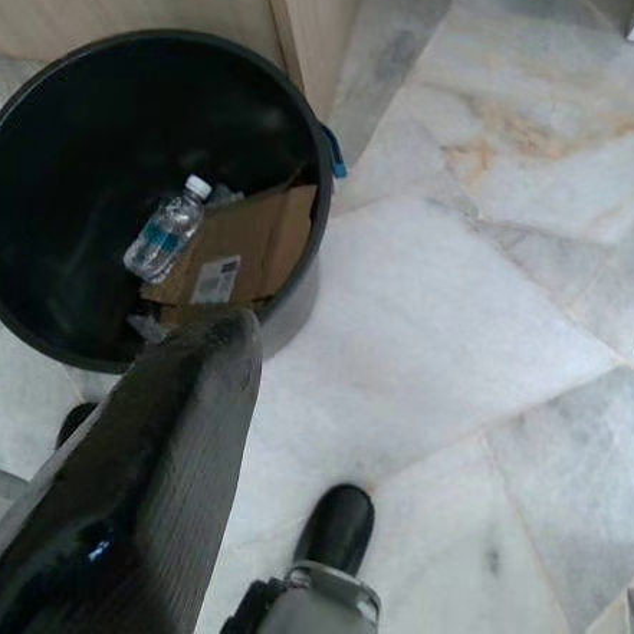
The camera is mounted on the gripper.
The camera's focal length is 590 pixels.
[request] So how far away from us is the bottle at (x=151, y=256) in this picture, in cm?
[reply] 67.3 cm
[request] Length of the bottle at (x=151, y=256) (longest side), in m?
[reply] 0.131 m
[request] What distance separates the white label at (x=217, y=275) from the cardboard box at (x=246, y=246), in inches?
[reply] 2.0 in
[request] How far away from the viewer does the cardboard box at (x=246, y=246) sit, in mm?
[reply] 567 mm
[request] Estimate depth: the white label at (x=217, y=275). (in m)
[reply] 0.591 m
